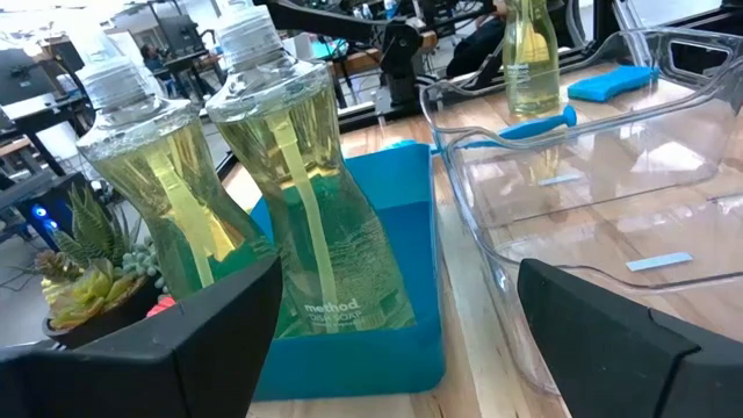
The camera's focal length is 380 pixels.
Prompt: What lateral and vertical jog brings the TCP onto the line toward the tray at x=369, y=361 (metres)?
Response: 0.013 metres to the left and 0.110 metres down.

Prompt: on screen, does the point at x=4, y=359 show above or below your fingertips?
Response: Below.

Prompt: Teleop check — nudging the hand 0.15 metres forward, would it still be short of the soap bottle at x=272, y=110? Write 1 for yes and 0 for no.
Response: 0

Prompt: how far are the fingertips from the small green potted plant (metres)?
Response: 0.343 metres.

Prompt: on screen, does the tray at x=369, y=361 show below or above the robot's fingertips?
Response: Below.

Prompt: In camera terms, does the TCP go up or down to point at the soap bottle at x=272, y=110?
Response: Up.

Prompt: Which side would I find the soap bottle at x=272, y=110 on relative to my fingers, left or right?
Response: Left.

